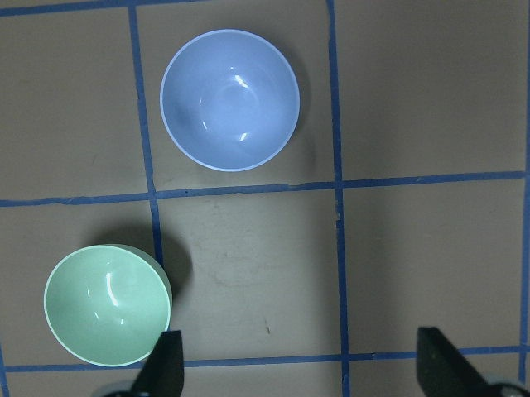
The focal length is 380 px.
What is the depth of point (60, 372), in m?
0.54
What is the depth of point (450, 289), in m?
0.51
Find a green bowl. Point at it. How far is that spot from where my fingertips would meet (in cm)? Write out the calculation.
Where the fingertips would meet: at (297, 337), depth ≈ 16.0 cm
Green bowl: at (108, 306), depth ≈ 50.9 cm
Forward = object depth - fingertip depth = 50.9 - 16.0 = 34.9 cm
Right of the fingertips ≈ -22.3 cm
Down from the fingertips ≈ 8.4 cm
Distance = √(forward² + right² + down²) = √(34.9² + (-22.3)² + 8.4²) = 42.3 cm
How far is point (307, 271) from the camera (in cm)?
50.9
